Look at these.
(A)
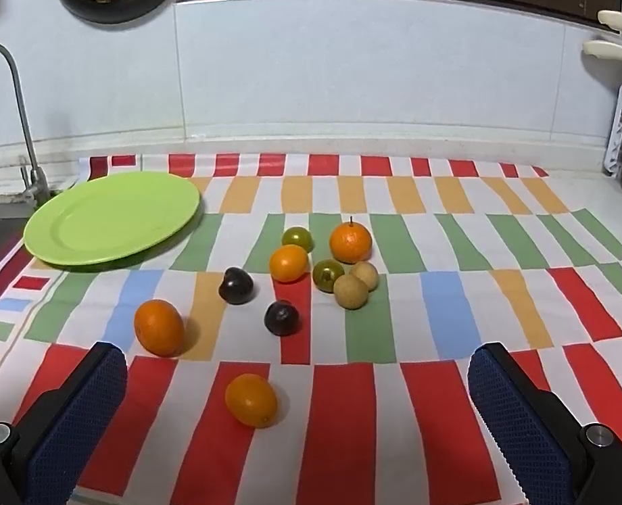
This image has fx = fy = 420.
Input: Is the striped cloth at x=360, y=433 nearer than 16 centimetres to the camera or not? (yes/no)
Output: No.
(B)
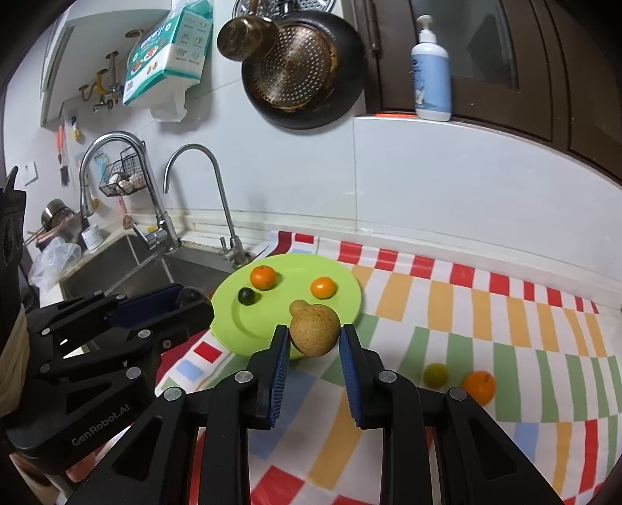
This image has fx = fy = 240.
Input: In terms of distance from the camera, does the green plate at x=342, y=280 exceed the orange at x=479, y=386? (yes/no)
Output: Yes.
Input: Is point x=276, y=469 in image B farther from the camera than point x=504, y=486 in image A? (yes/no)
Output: No.
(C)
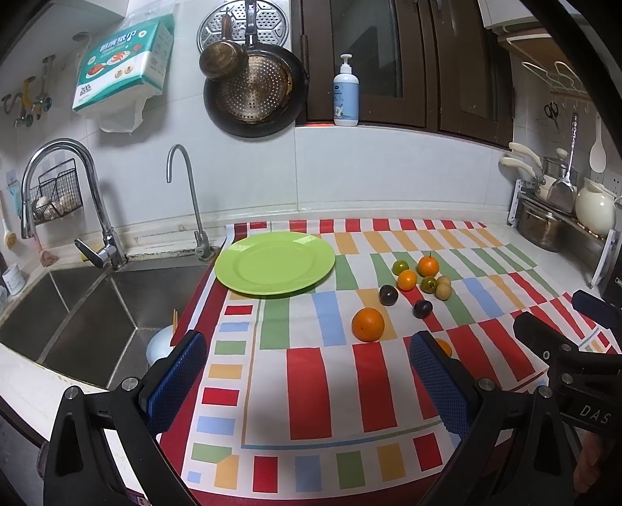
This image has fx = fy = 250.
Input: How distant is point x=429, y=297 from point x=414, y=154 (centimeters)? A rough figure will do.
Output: Approximately 39 centimetres.
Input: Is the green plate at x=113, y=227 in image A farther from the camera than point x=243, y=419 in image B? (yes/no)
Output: Yes.
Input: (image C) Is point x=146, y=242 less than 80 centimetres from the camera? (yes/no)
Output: Yes.
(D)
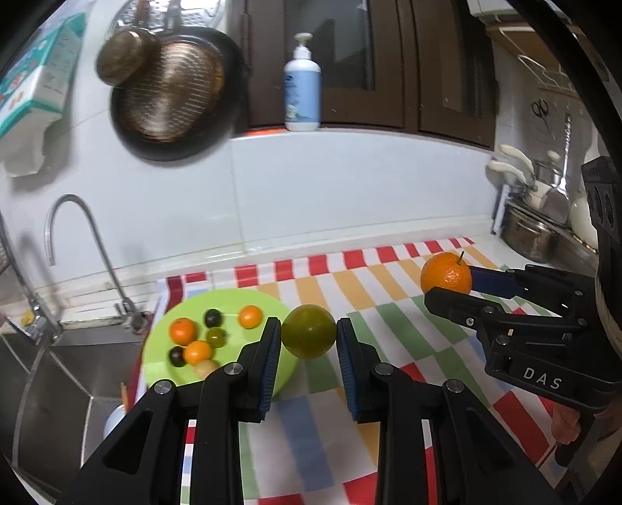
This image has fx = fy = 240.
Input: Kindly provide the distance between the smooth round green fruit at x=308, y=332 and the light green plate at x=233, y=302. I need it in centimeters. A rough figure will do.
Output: Approximately 27 centimetres.
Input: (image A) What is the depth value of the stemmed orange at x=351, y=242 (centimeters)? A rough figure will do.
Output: Approximately 39 centimetres.
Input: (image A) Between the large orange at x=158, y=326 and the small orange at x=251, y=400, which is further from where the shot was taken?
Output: The large orange.
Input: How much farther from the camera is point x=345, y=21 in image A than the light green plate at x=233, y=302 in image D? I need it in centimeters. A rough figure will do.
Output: 15 centimetres.
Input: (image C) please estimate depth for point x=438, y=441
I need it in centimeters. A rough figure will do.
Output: Approximately 16 centimetres.
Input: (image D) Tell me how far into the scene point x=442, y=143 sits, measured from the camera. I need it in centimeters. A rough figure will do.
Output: Approximately 42 centimetres.
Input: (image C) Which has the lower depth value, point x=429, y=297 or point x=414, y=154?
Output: Point x=429, y=297.
